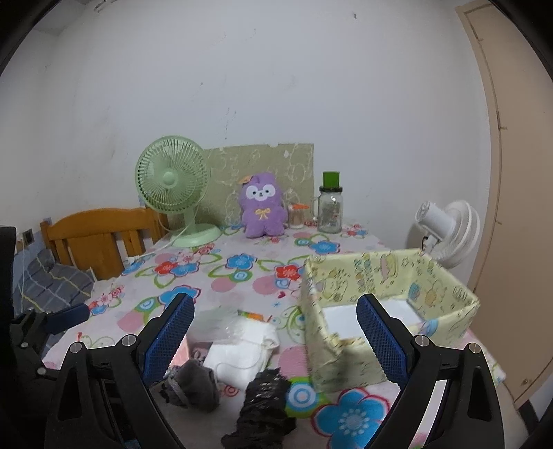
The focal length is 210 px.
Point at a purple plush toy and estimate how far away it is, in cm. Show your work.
Pixel: (263, 214)
Endpoints: (241, 208), (282, 202)
Span in the image = sqrt((282 - 241)**2 + (208 - 202)**2) = 41 px
Actual span ~ 12.5 cm
Distance = focal length * actual span / span in the image = 210 * 12.5 / 41 = 64.0 cm
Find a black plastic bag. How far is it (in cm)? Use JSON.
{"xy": [263, 418], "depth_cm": 14.1}
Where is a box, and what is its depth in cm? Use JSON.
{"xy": [335, 279], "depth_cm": 29.1}
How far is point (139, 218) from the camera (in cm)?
70.2
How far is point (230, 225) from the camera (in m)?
0.770
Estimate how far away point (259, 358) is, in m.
0.213
